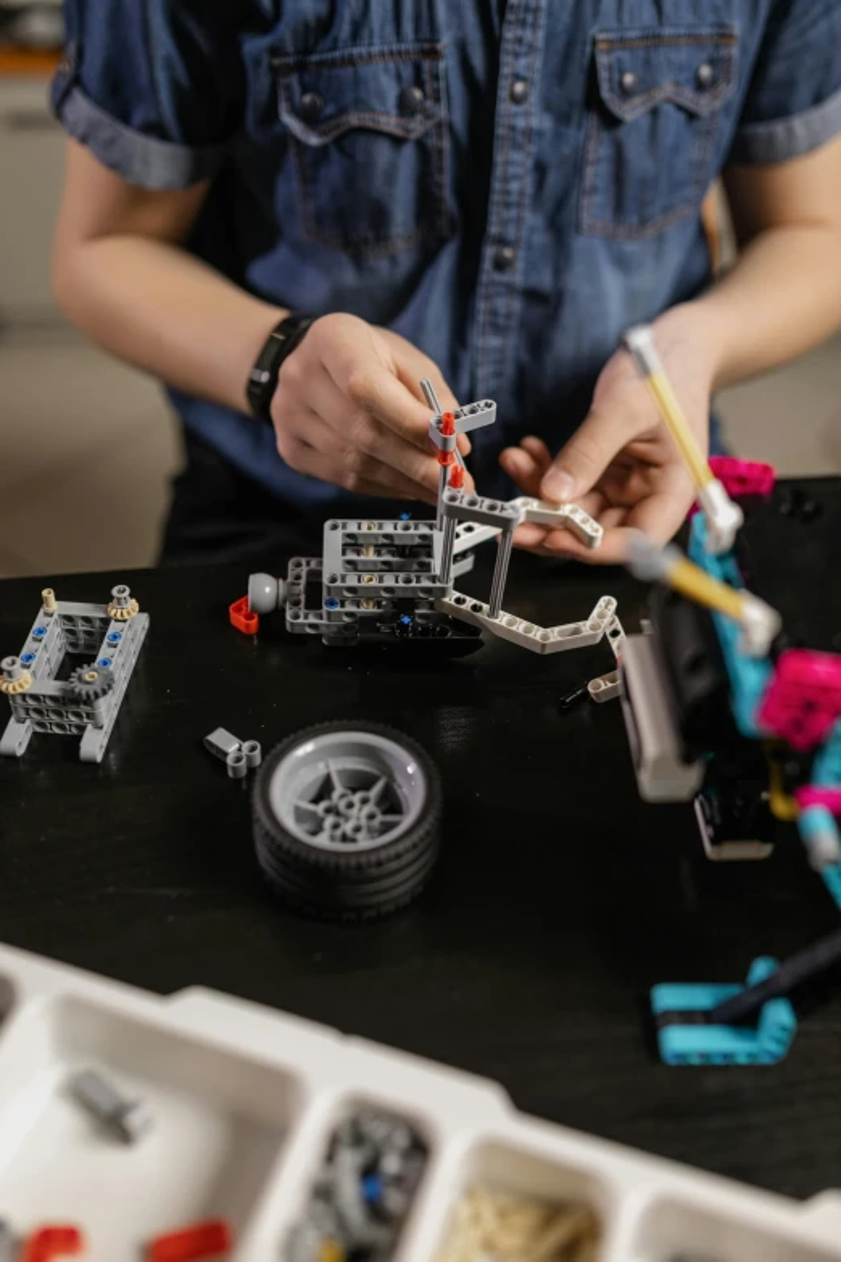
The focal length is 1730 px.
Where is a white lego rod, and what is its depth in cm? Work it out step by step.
Position in the image: (685, 442)
Endpoints: (635, 327), (732, 545)
Apparent span = √((732 - 635)² + (545 - 327)²) = 239 px
Physical span ≈ 8.2 cm
Distance = focal length · physical span / apparent span = 1730 · 8.2 / 239 = 59.4 cm
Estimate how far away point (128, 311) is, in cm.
90.5
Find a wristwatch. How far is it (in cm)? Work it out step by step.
Position in the image: (274, 361)
Endpoints: (252, 410), (295, 315)
Apparent span = √((295 - 252)² + (410 - 315)²) = 104 px
Physical span ≈ 5.1 cm
Distance = focal length · physical span / apparent span = 1730 · 5.1 / 104 = 84.8 cm
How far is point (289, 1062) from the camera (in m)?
0.60
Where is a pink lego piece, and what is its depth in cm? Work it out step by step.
Position in the image: (741, 477)
Endpoints: (714, 476), (775, 477)
Apparent span = √((775 - 714)² + (477 - 476)²) = 61 px
Physical span ≈ 2.3 cm
Distance = focal length · physical span / apparent span = 1730 · 2.3 / 61 = 65.2 cm
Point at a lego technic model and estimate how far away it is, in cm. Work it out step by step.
Position in the image: (427, 568)
Endpoints: (231, 606), (598, 545)
Apparent span = √((598 - 231)² + (606 - 545)²) = 372 px
Physical span ≈ 16.1 cm
Distance = focal length · physical span / apparent span = 1730 · 16.1 / 372 = 74.9 cm
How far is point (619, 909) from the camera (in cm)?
66.0
